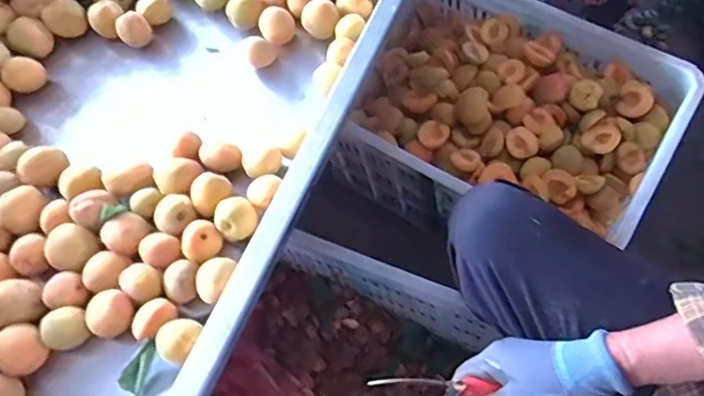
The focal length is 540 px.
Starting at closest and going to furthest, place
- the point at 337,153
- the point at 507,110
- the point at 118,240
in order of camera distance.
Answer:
the point at 118,240, the point at 507,110, the point at 337,153

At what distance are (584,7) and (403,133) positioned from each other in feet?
1.26

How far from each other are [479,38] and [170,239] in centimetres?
57.7

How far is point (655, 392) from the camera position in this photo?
43.7 cm

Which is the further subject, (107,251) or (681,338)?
(107,251)

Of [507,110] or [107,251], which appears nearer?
[107,251]

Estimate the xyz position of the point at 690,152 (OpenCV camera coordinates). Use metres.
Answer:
(0.676, -0.090, 1.012)

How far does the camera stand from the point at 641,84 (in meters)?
0.78

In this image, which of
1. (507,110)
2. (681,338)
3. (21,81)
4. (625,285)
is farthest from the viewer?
(507,110)

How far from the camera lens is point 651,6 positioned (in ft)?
3.83

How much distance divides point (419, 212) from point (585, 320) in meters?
0.52

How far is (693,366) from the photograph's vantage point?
0.40m

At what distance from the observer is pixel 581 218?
0.73 metres

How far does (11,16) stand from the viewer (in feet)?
2.37

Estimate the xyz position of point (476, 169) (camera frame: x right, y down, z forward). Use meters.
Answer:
(0.177, -0.041, 0.751)

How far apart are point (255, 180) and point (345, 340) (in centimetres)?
35.9

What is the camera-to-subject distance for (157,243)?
0.57 m

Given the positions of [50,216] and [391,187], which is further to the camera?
[391,187]

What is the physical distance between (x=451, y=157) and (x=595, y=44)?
32.5 centimetres

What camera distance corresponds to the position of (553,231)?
0.49 m

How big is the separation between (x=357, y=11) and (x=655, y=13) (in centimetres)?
83.4

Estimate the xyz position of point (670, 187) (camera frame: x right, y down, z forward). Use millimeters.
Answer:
(596, -20, 956)

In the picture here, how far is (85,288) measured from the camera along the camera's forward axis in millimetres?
574
